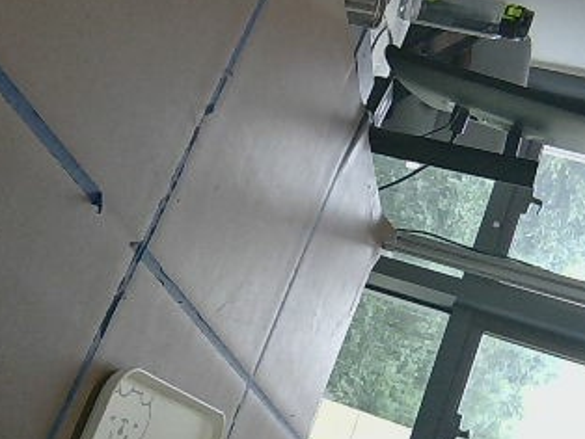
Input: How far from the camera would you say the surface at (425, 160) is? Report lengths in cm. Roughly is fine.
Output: 132 cm
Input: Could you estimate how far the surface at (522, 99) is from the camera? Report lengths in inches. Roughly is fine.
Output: 41 in
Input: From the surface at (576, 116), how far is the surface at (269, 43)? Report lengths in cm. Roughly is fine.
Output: 42 cm
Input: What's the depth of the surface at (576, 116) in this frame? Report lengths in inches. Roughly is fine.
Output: 41 in
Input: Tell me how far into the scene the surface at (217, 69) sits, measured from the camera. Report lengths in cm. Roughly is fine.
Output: 72 cm
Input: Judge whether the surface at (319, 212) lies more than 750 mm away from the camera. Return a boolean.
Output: true
